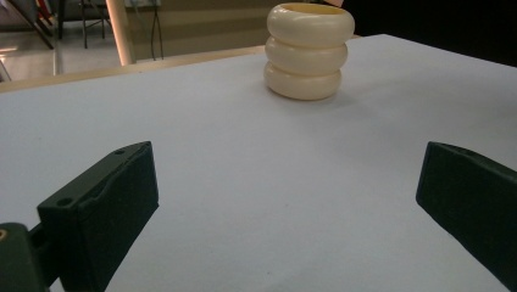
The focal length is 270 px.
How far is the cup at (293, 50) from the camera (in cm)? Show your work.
Real span ≈ 9.7 cm
Endpoints: (264, 48), (346, 55)
Span in the image = √((346 - 264)² + (55 - 48)²) = 82 px
Distance = focal length × real span / span in the image = 270 × 9.7 / 82 = 31.9 cm
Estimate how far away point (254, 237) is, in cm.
17.1
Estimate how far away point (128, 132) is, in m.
0.26
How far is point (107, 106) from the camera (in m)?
0.30
